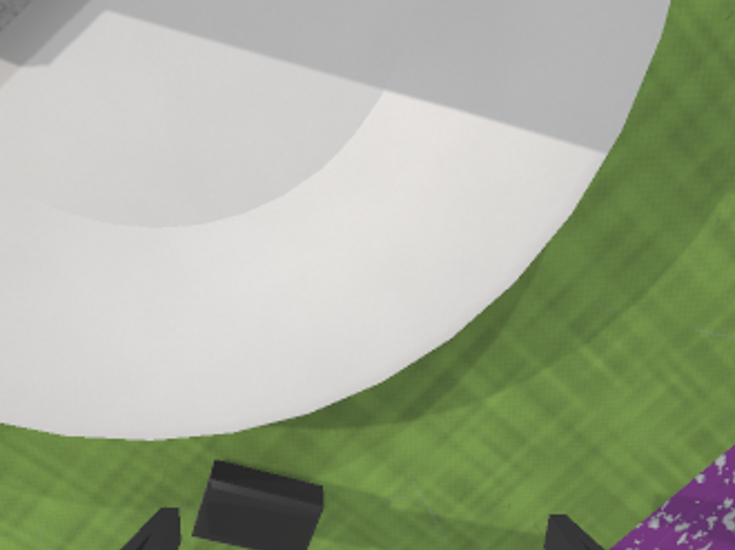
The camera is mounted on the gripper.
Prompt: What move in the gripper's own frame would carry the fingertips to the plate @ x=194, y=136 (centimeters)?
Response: left 3.6, then up 9.1, then forward 1.1

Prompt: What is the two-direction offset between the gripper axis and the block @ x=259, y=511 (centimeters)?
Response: left 2.7, then up 0.0

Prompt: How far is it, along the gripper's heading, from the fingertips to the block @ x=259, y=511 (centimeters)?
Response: 0.7

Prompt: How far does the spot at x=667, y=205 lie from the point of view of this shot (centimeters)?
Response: 13.3

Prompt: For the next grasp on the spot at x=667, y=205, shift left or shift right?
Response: right

